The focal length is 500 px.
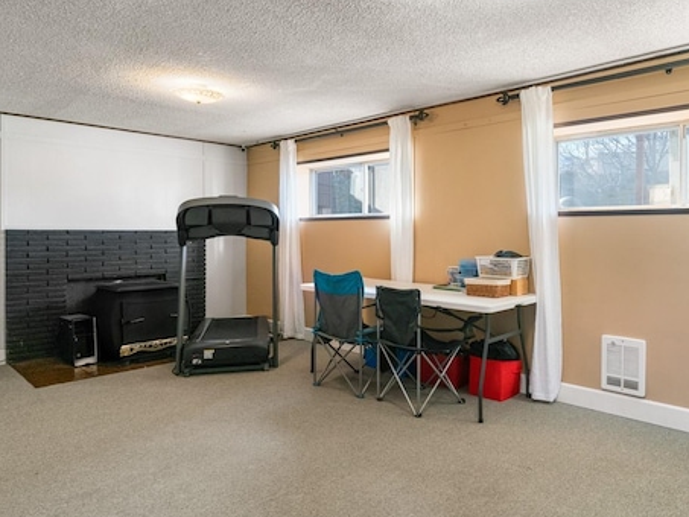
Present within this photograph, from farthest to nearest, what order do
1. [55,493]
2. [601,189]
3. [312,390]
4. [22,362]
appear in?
[22,362]
[312,390]
[601,189]
[55,493]

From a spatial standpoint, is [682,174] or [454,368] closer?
[682,174]

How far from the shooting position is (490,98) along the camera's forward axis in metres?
4.05

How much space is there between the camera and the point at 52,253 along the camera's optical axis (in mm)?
5525

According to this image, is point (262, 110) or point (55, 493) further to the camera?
point (262, 110)

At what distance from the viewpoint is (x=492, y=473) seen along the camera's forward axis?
261cm

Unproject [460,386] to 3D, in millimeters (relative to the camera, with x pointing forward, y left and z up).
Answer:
(4074, -972, -1068)

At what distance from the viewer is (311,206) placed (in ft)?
20.6

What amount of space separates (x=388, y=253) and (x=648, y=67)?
111 inches

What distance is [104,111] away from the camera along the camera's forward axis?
201 inches

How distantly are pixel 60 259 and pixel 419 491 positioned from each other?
4.68 metres

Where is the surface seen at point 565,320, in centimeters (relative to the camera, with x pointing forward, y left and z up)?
(364, -169, -47)

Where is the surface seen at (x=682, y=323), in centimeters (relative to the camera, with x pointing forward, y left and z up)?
(306, -223, -43)

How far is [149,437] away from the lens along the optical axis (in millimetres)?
3335

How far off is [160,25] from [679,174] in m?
3.41

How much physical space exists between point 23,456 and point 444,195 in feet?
11.4

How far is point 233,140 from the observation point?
6533 mm

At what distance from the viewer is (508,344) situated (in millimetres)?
3855

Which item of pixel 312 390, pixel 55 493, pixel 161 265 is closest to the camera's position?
pixel 55 493

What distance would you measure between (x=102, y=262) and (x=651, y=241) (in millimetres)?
5445

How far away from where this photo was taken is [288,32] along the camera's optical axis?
118 inches

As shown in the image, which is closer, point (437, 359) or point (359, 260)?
point (437, 359)

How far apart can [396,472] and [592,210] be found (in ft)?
7.47
